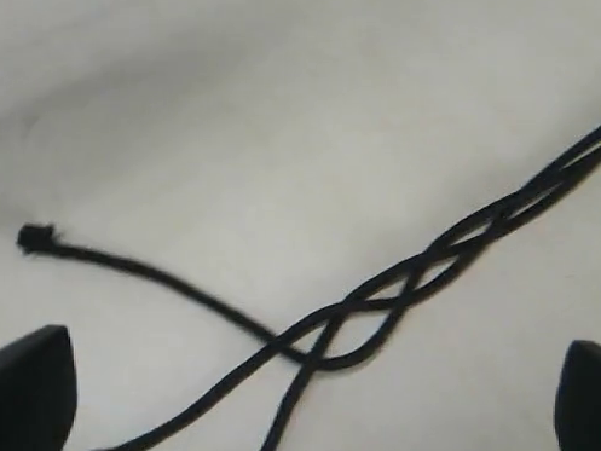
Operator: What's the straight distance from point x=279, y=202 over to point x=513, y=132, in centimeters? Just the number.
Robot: 16.0
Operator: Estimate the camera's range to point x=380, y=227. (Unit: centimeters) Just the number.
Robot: 34.3
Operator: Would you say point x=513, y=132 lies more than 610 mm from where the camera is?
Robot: no
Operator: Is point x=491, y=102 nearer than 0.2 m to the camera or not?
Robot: no
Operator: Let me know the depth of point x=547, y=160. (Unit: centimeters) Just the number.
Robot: 37.7
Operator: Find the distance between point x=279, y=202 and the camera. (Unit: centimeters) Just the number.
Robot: 34.4
